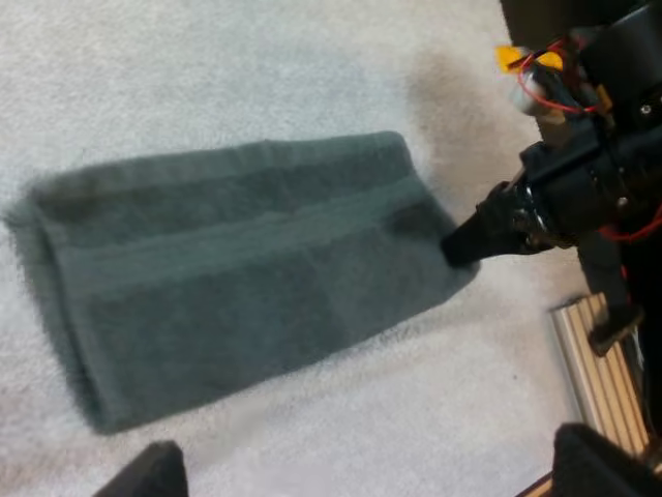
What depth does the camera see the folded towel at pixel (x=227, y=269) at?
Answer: 35.7 centimeters, roughly.
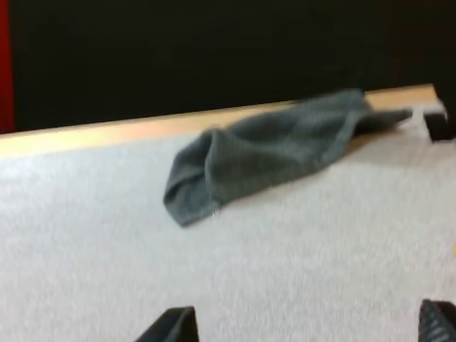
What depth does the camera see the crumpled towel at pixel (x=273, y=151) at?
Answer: 64.4 centimeters, roughly.
